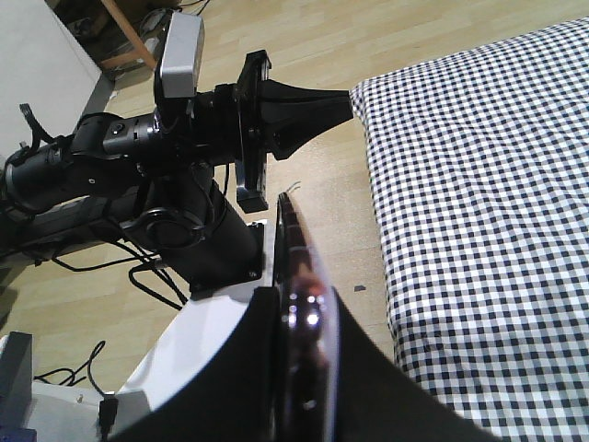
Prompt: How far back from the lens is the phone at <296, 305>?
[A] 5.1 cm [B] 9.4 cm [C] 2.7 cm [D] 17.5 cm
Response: [B] 9.4 cm

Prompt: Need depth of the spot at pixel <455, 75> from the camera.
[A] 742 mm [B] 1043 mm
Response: [B] 1043 mm

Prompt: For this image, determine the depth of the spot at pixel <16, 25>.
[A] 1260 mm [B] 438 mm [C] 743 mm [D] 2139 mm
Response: [D] 2139 mm

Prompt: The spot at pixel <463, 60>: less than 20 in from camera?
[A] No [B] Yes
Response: [A] No

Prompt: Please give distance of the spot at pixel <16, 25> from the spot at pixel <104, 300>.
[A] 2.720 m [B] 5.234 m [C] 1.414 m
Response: [C] 1.414 m

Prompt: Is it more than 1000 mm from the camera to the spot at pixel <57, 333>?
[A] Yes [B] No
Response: [A] Yes

